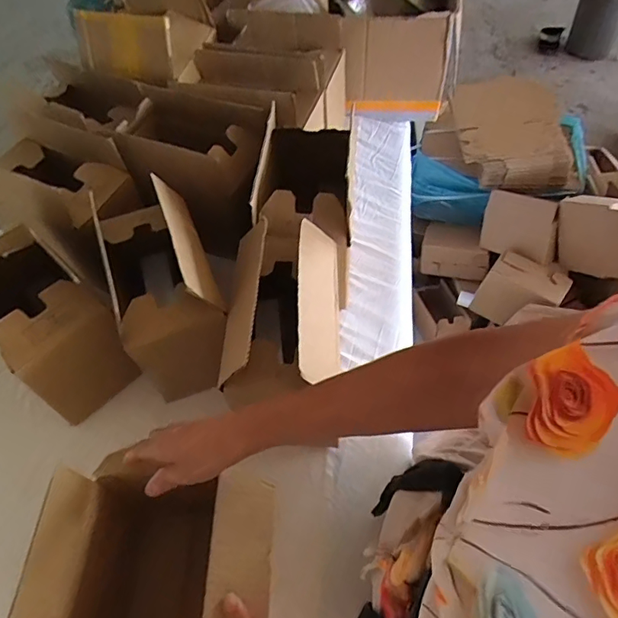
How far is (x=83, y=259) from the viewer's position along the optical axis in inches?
29.14

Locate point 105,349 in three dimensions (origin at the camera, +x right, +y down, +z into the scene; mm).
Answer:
(-264, 52, 627)

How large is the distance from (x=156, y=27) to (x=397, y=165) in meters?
0.52

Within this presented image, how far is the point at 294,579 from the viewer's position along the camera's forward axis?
586mm

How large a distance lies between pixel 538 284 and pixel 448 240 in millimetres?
296

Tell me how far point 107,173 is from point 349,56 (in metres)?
0.56

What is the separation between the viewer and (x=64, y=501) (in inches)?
16.90

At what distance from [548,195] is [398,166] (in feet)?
1.93

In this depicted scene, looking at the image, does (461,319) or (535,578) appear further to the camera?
(461,319)

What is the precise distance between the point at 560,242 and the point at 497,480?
3.914 ft

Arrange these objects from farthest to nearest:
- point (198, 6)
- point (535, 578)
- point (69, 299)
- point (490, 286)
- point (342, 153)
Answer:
1. point (490, 286)
2. point (198, 6)
3. point (342, 153)
4. point (69, 299)
5. point (535, 578)

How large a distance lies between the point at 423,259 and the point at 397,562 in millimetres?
1203

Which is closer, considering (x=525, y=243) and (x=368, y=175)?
(x=368, y=175)

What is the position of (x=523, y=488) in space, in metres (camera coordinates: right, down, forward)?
(0.100, 0.084, 0.226)

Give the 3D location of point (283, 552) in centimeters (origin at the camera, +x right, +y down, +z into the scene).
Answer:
(-3.2, 30.4, 60.3)

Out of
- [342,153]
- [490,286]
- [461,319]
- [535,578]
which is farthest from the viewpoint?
[461,319]

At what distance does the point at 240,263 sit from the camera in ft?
2.15

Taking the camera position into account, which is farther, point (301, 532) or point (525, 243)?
point (525, 243)

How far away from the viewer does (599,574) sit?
17.9cm

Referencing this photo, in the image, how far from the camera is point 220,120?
0.77 m

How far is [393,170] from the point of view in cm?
101.0

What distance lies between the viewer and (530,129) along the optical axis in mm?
1211

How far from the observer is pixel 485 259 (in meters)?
1.37
